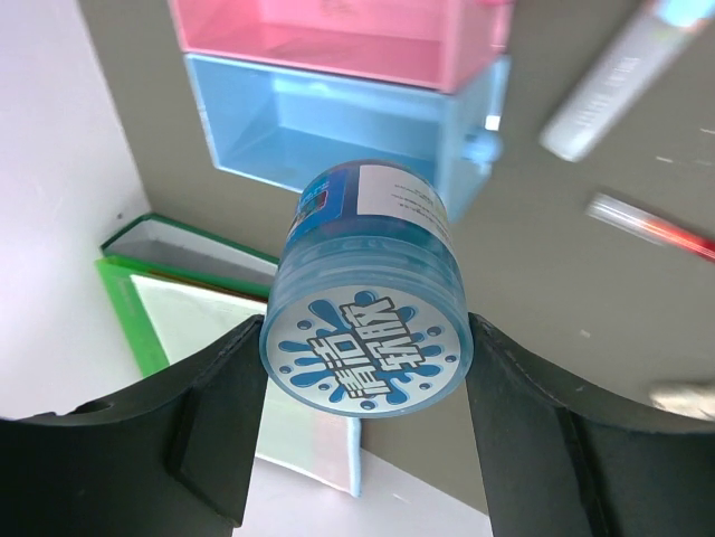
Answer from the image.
Prompt: What depth does the camera see the point at column 10, row 225 at? Tell me briefly.
Response: Depth: 0.40 meters.

Prompt: distance camera the point at column 411, row 484
Tell me briefly.
Response: It's 0.60 meters away.

Prompt: Would the point at column 402, row 197 be farther from the viewpoint than the point at column 353, row 471?
Response: no

Prompt: the depth at the point at column 11, row 394? Tell me briefly.
Response: About 0.45 meters from the camera.

Prompt: I need to know: is the point at column 110, row 297 over 0.3 meters from the camera?
Response: yes

Prompt: Give me the range from the camera to the point at column 223, row 394. Tell me briefly.
Response: Roughly 0.10 meters.

Prompt: Please estimate how far the point at column 110, row 297 lies from the point at column 10, row 225. Tell me briefly.
Response: It's about 0.12 meters.

Prompt: Based on this photo, what's the distance between the point at column 11, row 394 and the point at column 223, row 394? Tell me briefly.
Response: The distance is about 0.49 meters.

